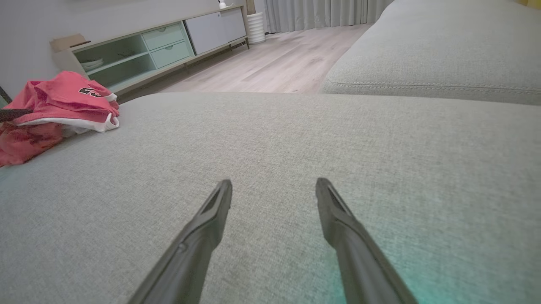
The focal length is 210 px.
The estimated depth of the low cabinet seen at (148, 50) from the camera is 1.7 m.
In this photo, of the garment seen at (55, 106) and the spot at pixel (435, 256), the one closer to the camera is the spot at pixel (435, 256).
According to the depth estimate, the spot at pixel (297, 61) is 1.9 m from the camera.
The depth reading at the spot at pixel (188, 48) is 2.0 m.
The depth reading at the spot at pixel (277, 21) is 3.4 m.
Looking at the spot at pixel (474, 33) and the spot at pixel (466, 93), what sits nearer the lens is the spot at pixel (466, 93).
